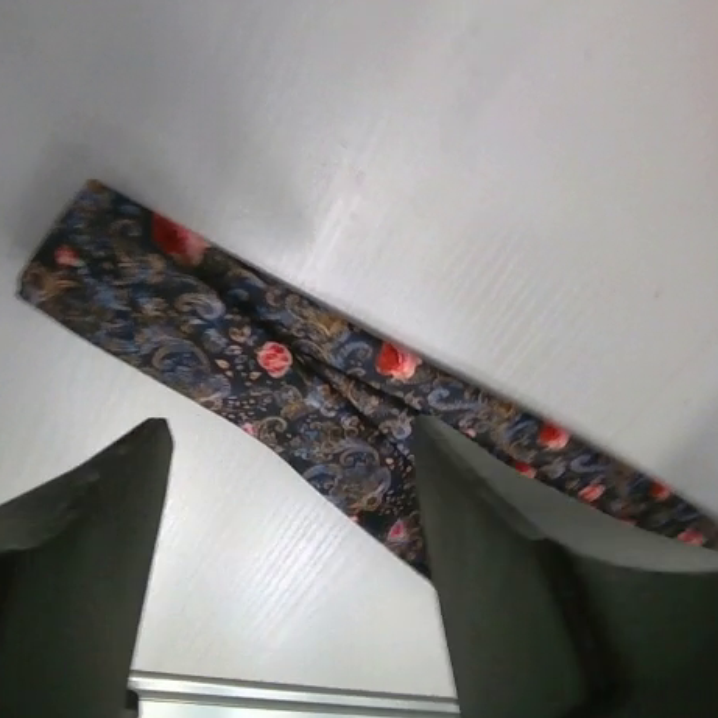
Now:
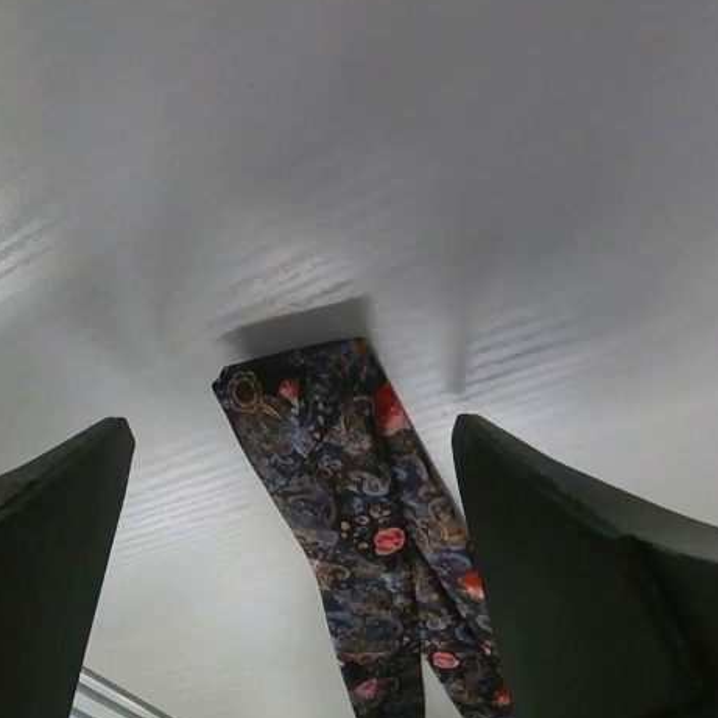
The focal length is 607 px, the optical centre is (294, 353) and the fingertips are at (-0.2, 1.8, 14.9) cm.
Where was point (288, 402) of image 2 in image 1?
[71, 266]
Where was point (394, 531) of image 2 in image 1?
[272, 347]
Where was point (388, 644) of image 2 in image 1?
[378, 475]
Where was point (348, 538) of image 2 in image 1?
[235, 374]
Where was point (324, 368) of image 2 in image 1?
[75, 219]
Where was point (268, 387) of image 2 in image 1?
[50, 264]
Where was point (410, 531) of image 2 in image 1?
[297, 346]
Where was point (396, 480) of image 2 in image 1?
[239, 301]
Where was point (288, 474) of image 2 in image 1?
[129, 335]
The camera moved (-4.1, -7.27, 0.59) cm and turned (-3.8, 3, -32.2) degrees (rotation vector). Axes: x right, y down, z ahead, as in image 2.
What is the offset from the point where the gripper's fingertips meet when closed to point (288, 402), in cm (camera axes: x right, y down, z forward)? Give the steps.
In image 1: (71, 266)
Lens distortion: small
With the camera's turn undone = (71, 266) rotated by (3.8, -3, 32.2) degrees = (127, 106)
Disparity in y = 106 − 402 = -296 px
Pixels from centre = 106 − 353 = -247 px
Depth = (focal length × move down − pixels from centre × move ahead) / disparity = (607 × (-7.27) − (-247) × 0.59) / (-296) = (-4412.89 − (-145.73)) / (-296) = -4267.16 / (-296) = 14.4 cm
Right of the camera = (x − centre x) × depth / focal length = (288 − 294) × 14.4 / 607 = -0.1 cm
Down from the camera = (y − centre y) × depth / focal length = (402 − 353) × 14.4 / 607 = 1.2 cm
Offset = (right, down, depth) − fingertips = (-0.1, 1.2, 14.4) − (-0.2, 1.8, 14.9) = (0.1, -0.6, -0.5) cm
Would the fingertips close on that exact spot? yes
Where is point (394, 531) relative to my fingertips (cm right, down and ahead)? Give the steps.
In image 1: (272, 347)
Lens distortion: small
With the camera's turn undone = (272, 347) rotated by (3.8, -3, 32.2) degrees = (259, 289)
Disparity in y = 289 − 531 = -242 px
Pixels from centre = 289 − 353 = -64 px
Depth = (focal length × move down − pixels from centre × move ahead) / disparity = (607 × (-7.27) − (-64) × 0.59) / (-242) = (-4412.89 − (-37.76)) / (-242) = -4375.13 / (-242) = 18.1 cm
Right of the camera = (x − centre x) × depth / focal length = (394 − 294) × 18.1 / 607 = 3.0 cm
Down from the camera = (y − centre y) × depth / focal length = (531 − 353) × 18.1 / 607 = 5.3 cm
Offset = (right, down, depth) − fingertips = (3.0, 5.3, 18.1) − (-0.2, 1.8, 14.9) = (3.2, 3.5, 3.2) cm
Would the fingertips close on that exact spot? no
